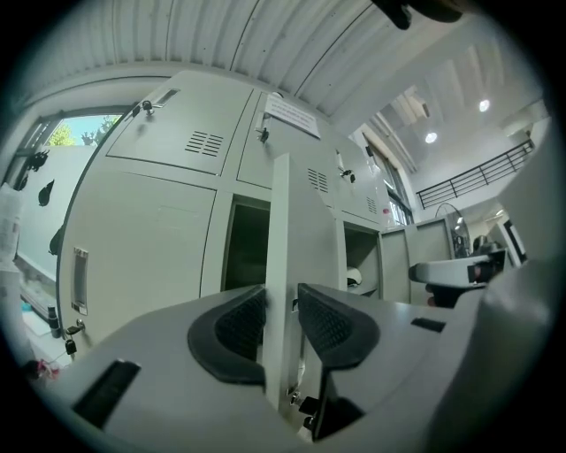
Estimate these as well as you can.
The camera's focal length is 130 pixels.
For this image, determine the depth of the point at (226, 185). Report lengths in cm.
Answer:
23.2 centimeters
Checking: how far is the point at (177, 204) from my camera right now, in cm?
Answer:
18.3 centimeters
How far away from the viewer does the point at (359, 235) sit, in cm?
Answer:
58.2 centimeters
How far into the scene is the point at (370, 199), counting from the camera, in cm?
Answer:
48.9 centimeters
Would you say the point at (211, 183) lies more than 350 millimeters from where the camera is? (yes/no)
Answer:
no
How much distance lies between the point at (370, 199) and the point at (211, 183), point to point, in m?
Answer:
0.561 meters
